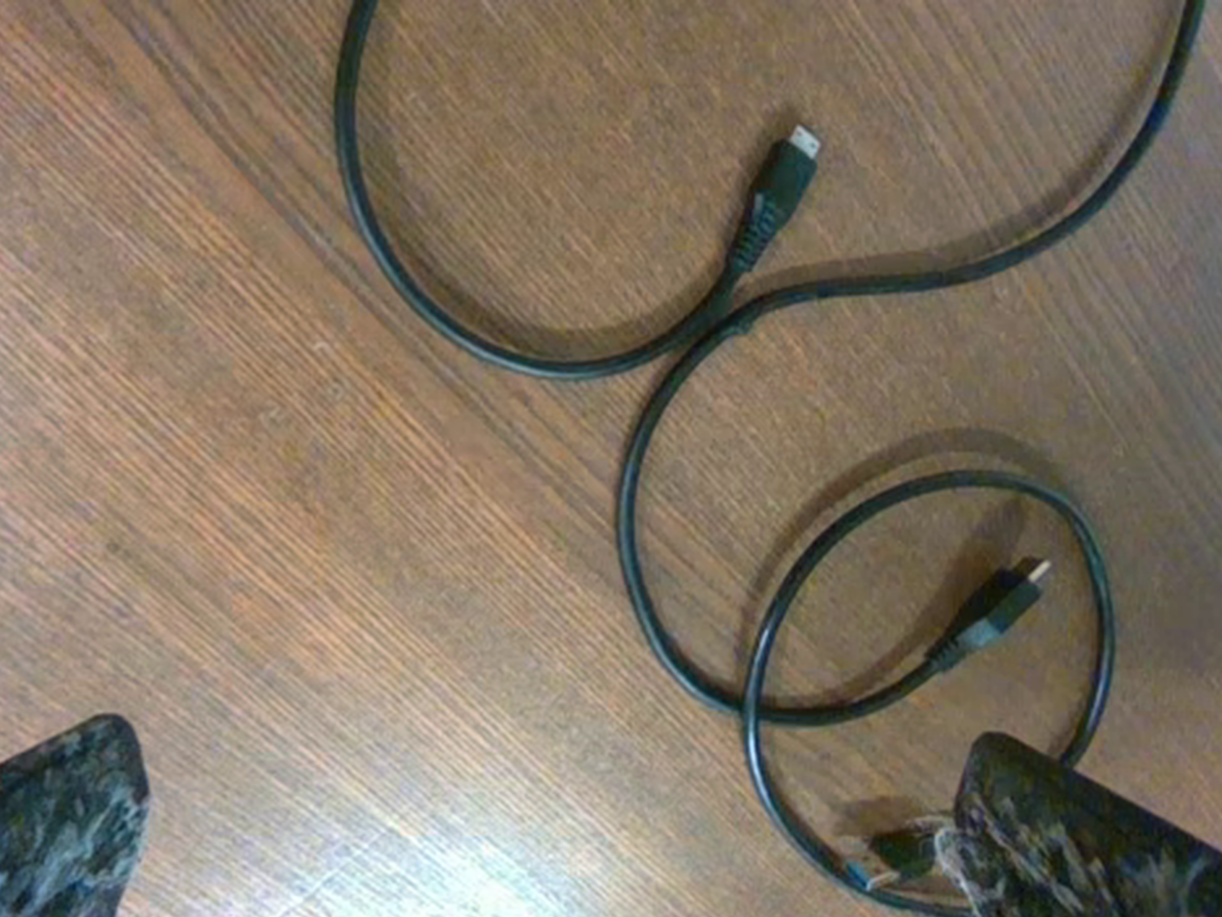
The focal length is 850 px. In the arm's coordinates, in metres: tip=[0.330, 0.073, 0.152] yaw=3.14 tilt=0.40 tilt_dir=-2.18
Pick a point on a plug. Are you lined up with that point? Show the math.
Plug: at (1011, 591)
Where the gripper would land: (436, 516)
Error right in the picture ≈ 0.201 m
Error up in the picture ≈ -0.033 m
Picture right, in the arm's axes = (cos(yaw), sin(yaw)) = (cos(3.14), sin(3.14)) = (-1.000, 0.002)
Picture up, in the arm's axes = (-sin(yaw), cos(yaw)) = (-0.002, -1.000)
Move = error right × picture right + error up × picture up = 0.201 × (-1.000, 0.002) + (-0.033) × (-0.002, -1.000) = (-0.201, 0.033) m
New position = tip + move = (0.330, 0.073) + (-0.201, 0.033) = (0.129, 0.106) m
Length of the move = √((-0.201)² + 0.033²) = 0.204 m
Lined up (within 0.02 m)? 0.204 ≥ 0.02, so no
